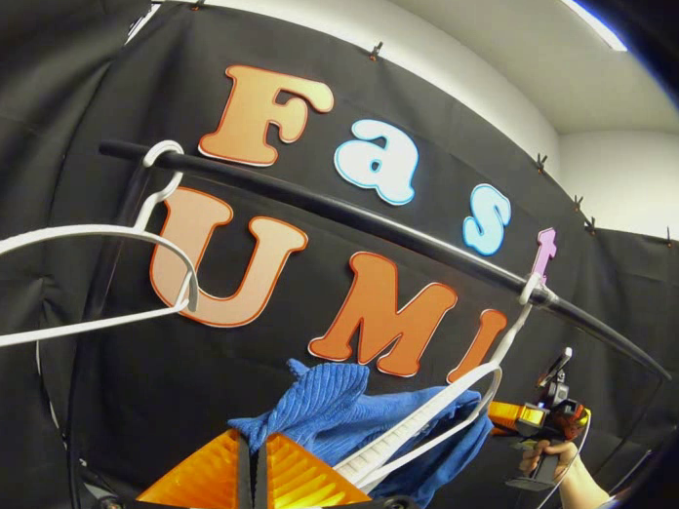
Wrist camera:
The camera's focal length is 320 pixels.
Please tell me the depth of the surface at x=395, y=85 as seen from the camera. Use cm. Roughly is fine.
From where the picture was taken, the surface at x=395, y=85 is about 76 centimetres away.

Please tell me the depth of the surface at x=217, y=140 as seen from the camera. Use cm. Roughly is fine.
From where the picture was taken, the surface at x=217, y=140 is about 58 centimetres away.

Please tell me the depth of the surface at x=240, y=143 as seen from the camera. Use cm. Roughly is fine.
From where the picture was taken, the surface at x=240, y=143 is about 60 centimetres away.

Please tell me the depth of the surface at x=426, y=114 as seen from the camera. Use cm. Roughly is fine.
From where the picture was taken, the surface at x=426, y=114 is about 79 centimetres away.

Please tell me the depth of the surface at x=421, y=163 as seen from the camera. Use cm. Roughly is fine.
From where the picture was taken, the surface at x=421, y=163 is about 77 centimetres away.

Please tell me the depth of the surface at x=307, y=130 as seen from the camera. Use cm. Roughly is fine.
From where the picture was taken, the surface at x=307, y=130 is about 66 centimetres away.

